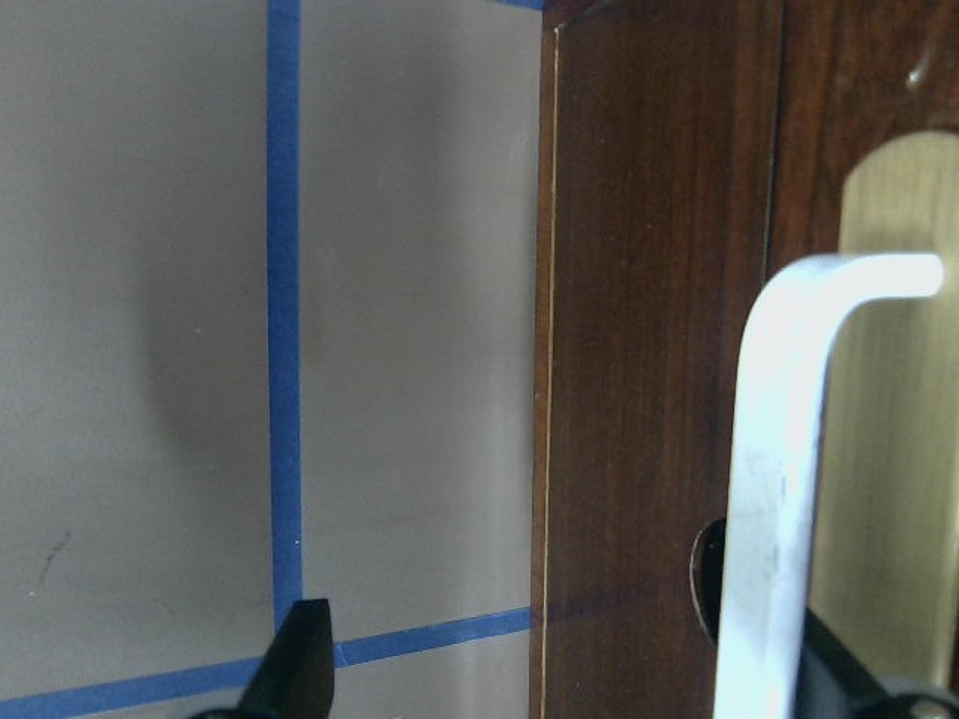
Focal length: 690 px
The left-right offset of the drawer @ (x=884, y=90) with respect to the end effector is 6.4cm right.
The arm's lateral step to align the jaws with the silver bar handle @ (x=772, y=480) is 3.5cm right.
